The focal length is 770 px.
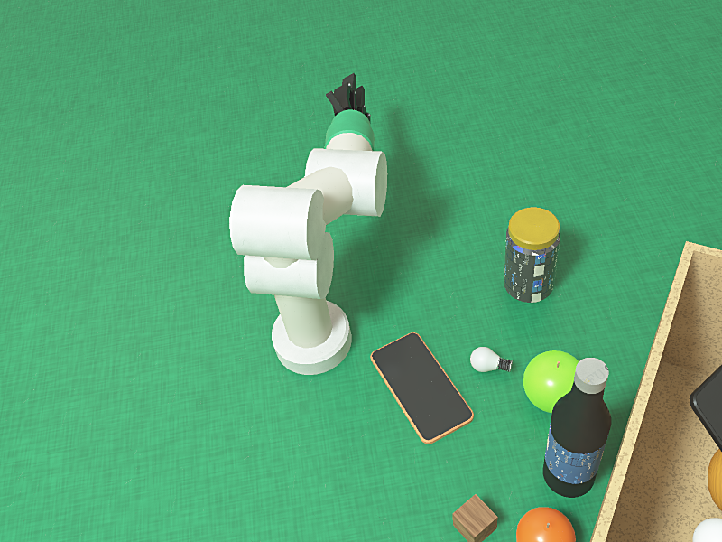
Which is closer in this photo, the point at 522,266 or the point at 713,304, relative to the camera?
the point at 713,304

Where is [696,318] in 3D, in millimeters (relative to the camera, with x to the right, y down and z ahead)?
(389, 55, 888)

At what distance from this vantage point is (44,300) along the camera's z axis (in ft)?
3.823

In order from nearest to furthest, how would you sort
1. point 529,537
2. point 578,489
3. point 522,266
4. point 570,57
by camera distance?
point 529,537, point 578,489, point 522,266, point 570,57

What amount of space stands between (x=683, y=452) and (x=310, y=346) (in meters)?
0.473

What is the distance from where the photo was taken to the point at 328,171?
0.918 m

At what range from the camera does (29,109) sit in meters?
1.474

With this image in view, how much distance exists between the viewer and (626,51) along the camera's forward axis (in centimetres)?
137.5

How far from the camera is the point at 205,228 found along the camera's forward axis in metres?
1.220

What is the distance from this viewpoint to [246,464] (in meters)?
0.956

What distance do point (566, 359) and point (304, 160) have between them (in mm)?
587

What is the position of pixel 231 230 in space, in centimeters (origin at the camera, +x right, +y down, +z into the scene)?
(-14.3, -4.4, 84.3)

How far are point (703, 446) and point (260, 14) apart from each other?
118.2cm

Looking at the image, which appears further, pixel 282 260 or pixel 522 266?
pixel 522 266

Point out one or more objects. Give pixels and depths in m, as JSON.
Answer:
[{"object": "bottle", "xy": [578, 432], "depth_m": 0.771}, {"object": "bulb", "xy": [488, 360], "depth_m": 0.977}, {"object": "cube", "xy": [475, 520], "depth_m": 0.844}, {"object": "phone", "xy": [421, 387], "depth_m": 0.986}]

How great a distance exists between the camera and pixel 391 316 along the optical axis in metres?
1.072

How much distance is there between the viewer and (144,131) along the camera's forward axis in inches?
54.80

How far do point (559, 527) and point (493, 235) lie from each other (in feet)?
1.528
